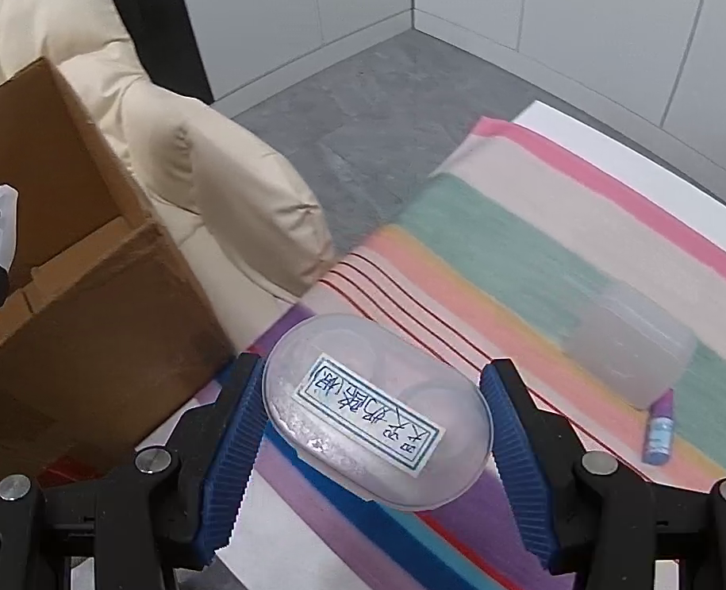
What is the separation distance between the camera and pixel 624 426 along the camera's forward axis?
1.027 feet

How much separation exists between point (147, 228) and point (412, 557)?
0.823 feet

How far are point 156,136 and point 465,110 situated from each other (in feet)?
3.168

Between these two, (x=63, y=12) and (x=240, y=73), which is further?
(x=240, y=73)

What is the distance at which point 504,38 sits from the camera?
123.2 cm

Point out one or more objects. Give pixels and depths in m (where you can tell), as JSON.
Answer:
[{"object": "clear square container", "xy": [631, 353]}, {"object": "box", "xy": [51, 369], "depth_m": 0.228}, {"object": "small blue bottle", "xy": [658, 433], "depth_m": 0.290}, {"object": "blue-printed label", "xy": [369, 405], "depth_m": 0.116}, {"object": "striped cloth", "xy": [528, 250], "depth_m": 0.402}]

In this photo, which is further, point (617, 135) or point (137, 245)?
point (617, 135)

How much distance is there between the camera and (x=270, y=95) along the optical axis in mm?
1314

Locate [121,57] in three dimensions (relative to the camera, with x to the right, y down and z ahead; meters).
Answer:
(-0.298, -0.281, 0.493)

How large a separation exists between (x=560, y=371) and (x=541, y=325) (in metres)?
0.041

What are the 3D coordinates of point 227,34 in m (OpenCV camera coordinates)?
(-0.351, -0.653, 1.083)

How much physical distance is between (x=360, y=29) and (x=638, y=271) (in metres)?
1.287

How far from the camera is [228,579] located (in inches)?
26.23

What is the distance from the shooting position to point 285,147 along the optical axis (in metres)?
1.194

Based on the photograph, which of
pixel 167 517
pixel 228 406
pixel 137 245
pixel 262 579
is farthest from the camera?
pixel 262 579

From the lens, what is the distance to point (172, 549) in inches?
2.72

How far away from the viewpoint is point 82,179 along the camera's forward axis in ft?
1.450

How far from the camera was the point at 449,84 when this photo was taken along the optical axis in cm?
128.4
